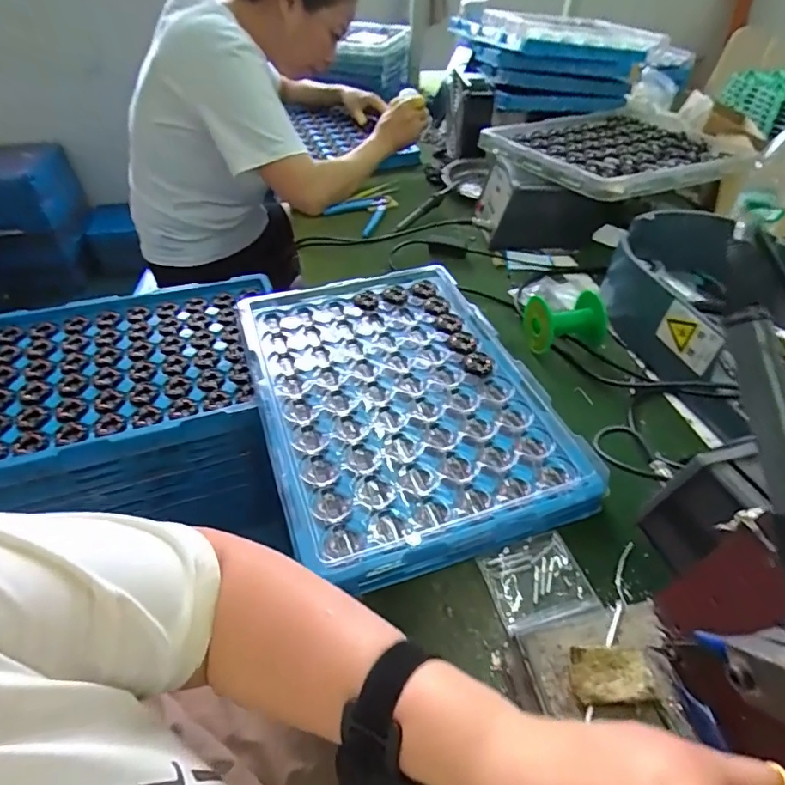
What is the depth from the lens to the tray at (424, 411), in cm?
53.2
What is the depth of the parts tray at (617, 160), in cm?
81.6
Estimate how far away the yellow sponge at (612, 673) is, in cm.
30.7
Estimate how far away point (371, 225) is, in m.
0.84
